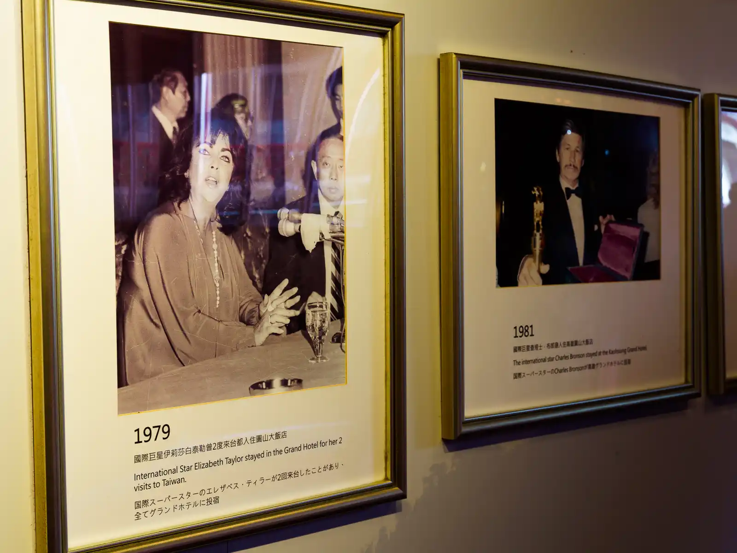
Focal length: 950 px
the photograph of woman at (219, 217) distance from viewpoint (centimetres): 104
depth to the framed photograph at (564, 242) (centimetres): 127
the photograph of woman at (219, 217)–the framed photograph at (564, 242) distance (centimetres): 48
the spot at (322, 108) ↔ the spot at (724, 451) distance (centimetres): 85
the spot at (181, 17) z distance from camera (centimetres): 102
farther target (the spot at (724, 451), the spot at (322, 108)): spot at (724, 451)
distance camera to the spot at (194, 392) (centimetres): 104
